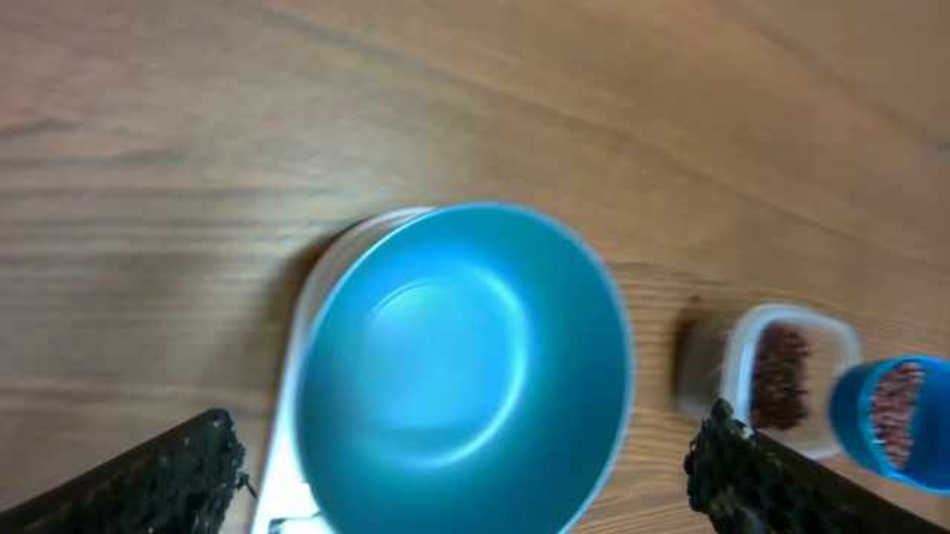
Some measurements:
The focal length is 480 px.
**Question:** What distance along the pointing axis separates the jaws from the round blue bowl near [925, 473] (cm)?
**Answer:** About 15.3 cm

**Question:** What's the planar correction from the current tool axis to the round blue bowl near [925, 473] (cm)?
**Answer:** Right 29.6 cm, down 18.8 cm

